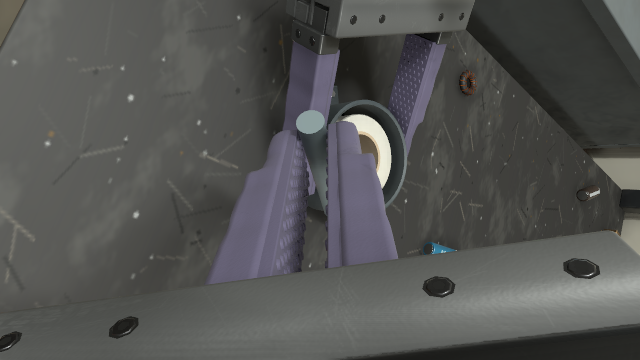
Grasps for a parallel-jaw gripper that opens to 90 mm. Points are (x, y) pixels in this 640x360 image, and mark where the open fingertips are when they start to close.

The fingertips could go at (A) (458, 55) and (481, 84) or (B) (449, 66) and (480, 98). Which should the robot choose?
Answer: B

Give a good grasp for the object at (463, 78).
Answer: [[455, 96], [474, 71]]

